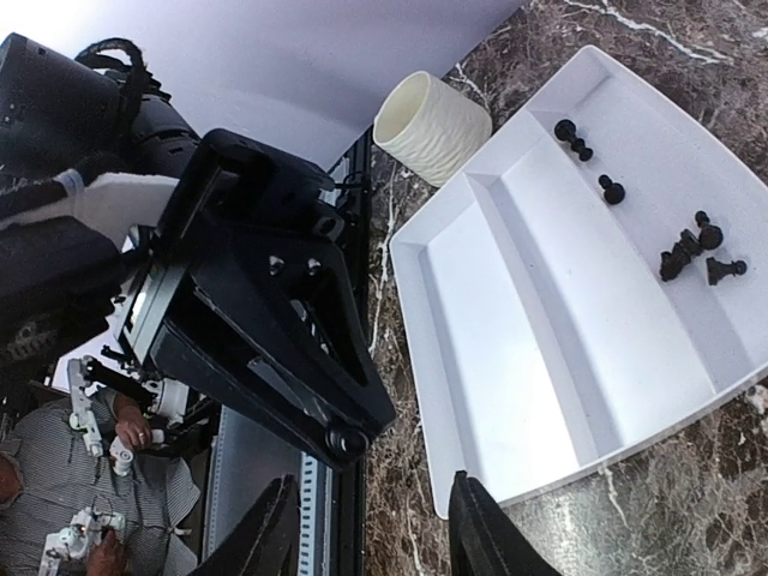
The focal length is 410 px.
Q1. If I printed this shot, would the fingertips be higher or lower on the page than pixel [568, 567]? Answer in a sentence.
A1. In the shot, the fingertips appear higher than pixel [568, 567].

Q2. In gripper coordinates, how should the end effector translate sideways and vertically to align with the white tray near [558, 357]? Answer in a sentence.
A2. You'd move 11.7 centimeters to the right and 5.5 centimeters down.

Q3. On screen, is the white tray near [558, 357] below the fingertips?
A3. No.

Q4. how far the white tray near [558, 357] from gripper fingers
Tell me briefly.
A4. My estimate: 18.8 centimeters.

